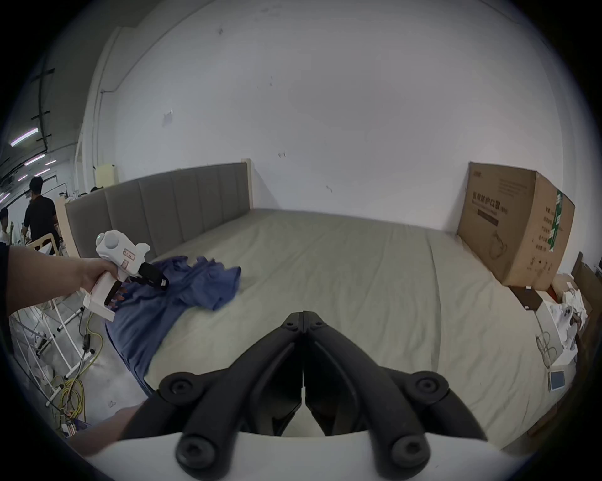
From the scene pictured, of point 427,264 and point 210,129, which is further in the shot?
point 210,129

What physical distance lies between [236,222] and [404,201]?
1.047 metres

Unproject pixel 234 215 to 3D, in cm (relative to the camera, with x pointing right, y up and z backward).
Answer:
(-43.7, 16.5, -112.4)

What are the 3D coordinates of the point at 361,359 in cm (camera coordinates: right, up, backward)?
(2.5, -4.9, -6.0)

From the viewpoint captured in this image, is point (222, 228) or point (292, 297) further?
point (222, 228)

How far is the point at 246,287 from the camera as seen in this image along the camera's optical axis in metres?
0.483

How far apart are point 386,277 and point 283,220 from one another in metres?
0.672

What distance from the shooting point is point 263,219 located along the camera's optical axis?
1070mm

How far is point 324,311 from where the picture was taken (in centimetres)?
40.5

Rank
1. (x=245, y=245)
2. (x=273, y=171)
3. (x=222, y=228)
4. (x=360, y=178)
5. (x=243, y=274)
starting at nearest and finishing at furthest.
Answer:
1. (x=243, y=274)
2. (x=245, y=245)
3. (x=222, y=228)
4. (x=360, y=178)
5. (x=273, y=171)

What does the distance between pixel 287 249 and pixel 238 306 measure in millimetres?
332

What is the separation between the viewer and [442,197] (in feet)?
2.878

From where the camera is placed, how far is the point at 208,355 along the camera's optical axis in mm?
278

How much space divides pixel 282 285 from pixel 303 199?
81.9 cm

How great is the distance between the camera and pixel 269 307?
417mm

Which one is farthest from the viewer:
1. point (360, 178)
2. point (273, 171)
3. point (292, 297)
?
point (273, 171)

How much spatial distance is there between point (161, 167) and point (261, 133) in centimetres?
146.0

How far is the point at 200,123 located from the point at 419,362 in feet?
6.456

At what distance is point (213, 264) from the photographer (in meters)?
0.559

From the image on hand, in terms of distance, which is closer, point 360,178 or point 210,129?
point 360,178

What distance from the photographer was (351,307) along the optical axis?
415 mm

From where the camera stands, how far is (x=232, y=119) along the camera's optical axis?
1.110 m

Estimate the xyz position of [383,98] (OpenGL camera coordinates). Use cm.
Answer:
(49.6, 84.7, -76.2)
